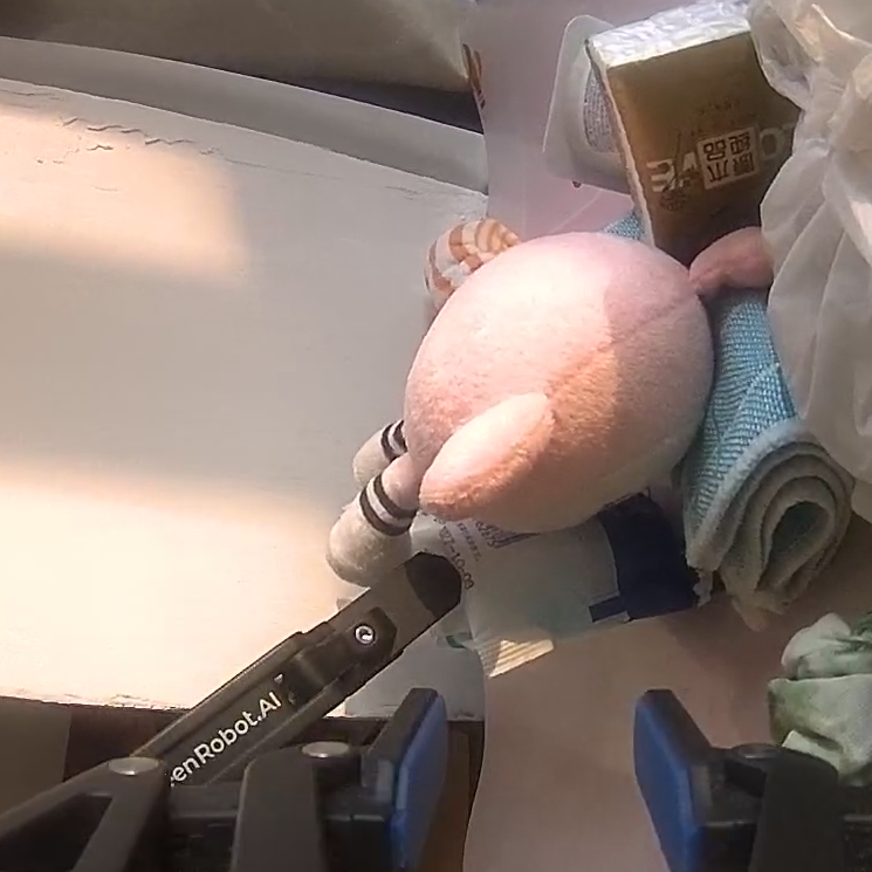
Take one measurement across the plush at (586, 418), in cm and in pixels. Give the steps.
True size ≈ 7.4 cm
Endpoints: (416, 356), (683, 453)
Size in pixels = √((683 - 416)² + (453 - 356)²) = 284 px
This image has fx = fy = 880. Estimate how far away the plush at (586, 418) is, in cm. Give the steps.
Distance = focal length · true size / size in pixels = 880 · 7.4 / 284 = 22.9 cm
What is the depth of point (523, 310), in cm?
21.2
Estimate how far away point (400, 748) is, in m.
0.105
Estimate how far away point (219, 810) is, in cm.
8.6
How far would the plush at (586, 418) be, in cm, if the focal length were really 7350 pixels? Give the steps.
Distance = focal length · true size / size in pixels = 7350 · 7.4 / 284 = 191.5 cm
